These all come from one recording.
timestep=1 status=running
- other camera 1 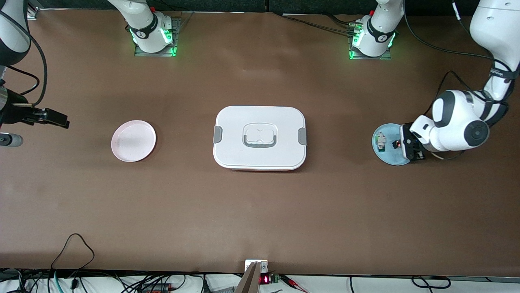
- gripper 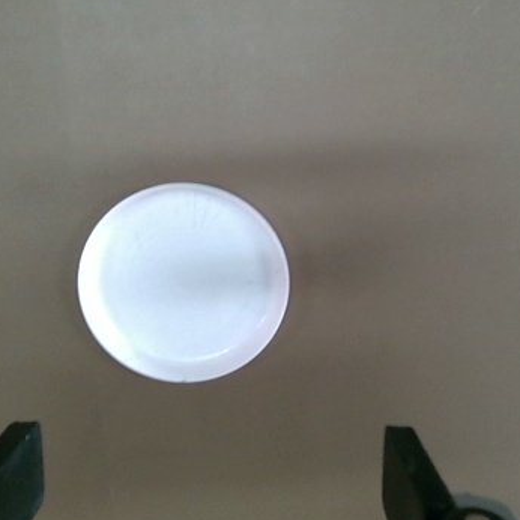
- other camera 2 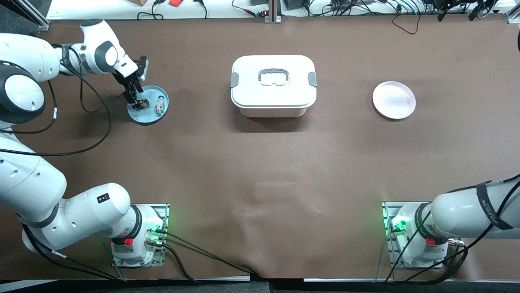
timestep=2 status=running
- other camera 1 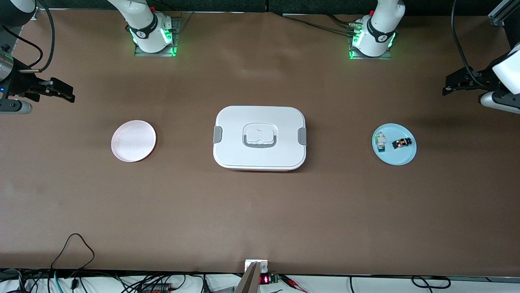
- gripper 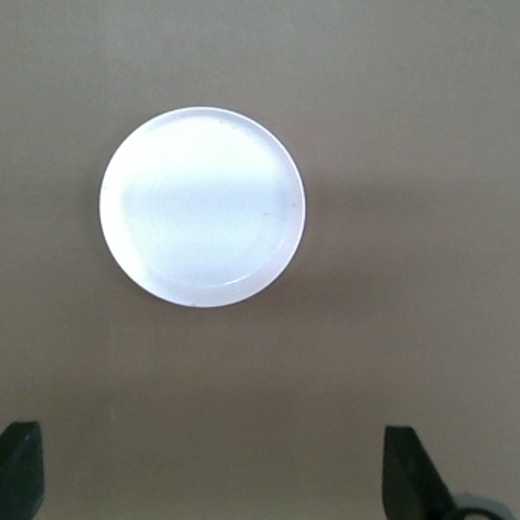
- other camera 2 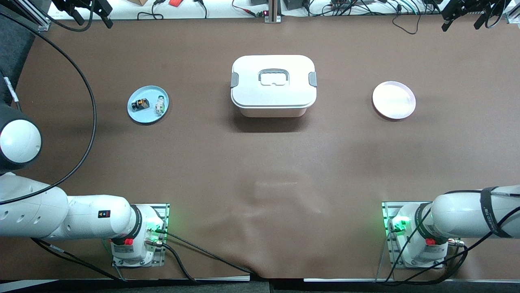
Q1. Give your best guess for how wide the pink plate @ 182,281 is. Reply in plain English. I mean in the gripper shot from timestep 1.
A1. 187 mm

